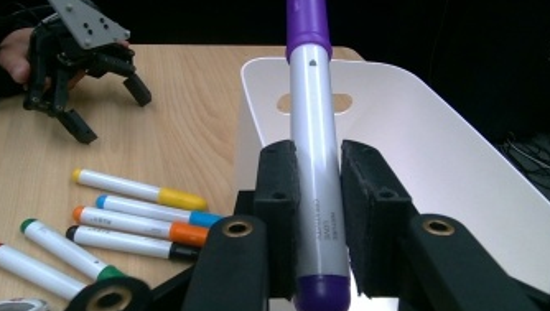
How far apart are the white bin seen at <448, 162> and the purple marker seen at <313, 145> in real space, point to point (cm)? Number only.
25.2

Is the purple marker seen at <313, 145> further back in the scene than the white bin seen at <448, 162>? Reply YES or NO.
NO

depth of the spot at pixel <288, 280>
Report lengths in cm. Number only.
7.6

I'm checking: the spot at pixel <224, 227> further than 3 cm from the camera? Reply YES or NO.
YES

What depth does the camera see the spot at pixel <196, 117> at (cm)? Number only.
47.8

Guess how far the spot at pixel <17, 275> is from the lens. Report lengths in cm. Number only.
28.8

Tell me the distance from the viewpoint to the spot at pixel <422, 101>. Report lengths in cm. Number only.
33.8

